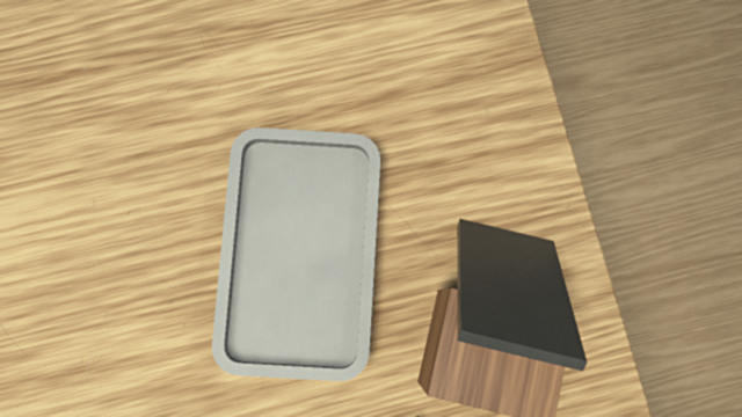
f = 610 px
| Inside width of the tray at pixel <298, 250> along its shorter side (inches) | 3.6 |
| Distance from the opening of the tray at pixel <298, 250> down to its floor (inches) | 0.4 |
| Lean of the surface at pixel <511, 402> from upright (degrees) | 90 |
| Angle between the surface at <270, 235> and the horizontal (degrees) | 0 |
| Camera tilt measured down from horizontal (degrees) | 82 |
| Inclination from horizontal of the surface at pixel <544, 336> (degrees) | 53 |
